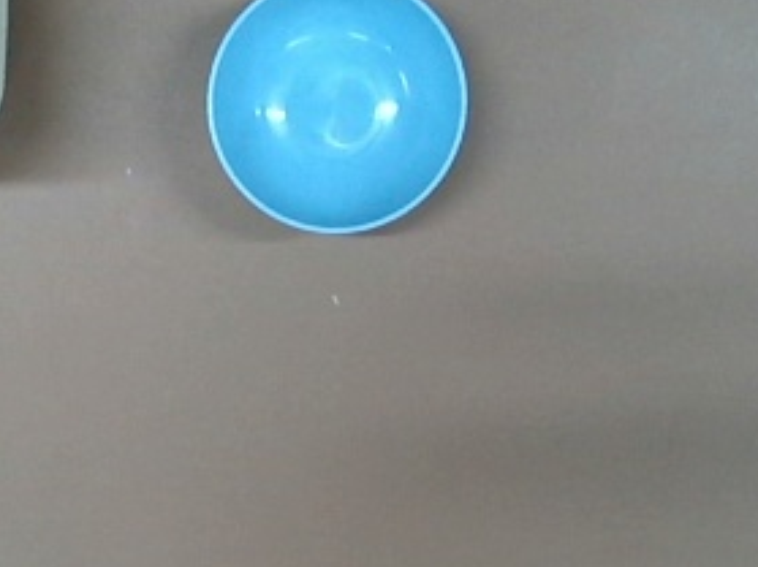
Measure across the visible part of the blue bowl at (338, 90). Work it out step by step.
Physical span ≈ 13.6 cm
Opposite edges: (207, 101), (465, 101)
Span in pixels = 465 - 207 = 258 px
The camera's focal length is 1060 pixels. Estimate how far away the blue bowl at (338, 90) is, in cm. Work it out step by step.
Depth = focal length · physical span / span in pixels = 1060 · 13.6 / 258 = 55.9 cm
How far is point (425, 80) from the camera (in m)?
0.559
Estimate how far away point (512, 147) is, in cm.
59.4
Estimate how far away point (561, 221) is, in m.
0.599
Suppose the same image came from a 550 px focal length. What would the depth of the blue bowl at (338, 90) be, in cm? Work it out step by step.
Depth = focal length · physical span / span in pixels = 550 · 13.6 / 258 = 29.0 cm
